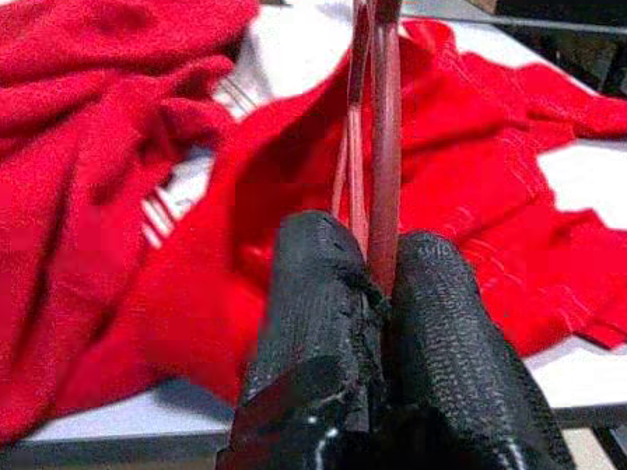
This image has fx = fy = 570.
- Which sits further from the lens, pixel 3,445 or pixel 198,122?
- pixel 198,122
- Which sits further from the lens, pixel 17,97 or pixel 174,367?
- pixel 17,97
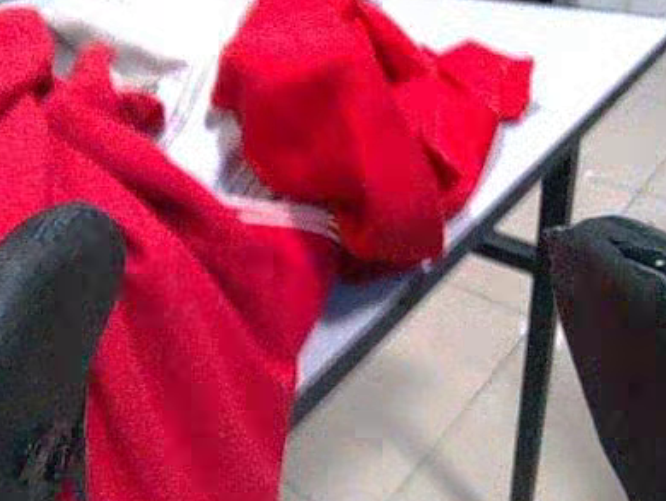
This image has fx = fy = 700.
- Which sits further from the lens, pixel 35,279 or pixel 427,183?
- pixel 427,183
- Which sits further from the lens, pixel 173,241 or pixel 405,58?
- pixel 405,58
